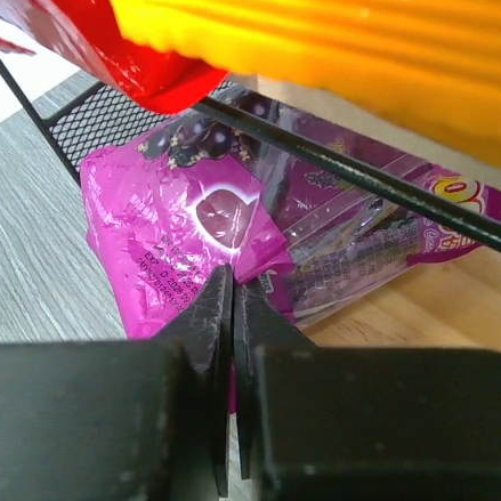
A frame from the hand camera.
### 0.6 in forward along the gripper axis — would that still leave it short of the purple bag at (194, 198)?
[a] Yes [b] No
[a]

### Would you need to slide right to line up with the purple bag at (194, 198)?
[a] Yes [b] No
[b]

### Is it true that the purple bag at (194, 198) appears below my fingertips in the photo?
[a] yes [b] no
[b]

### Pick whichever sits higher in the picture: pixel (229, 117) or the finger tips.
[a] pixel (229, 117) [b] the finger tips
[a]

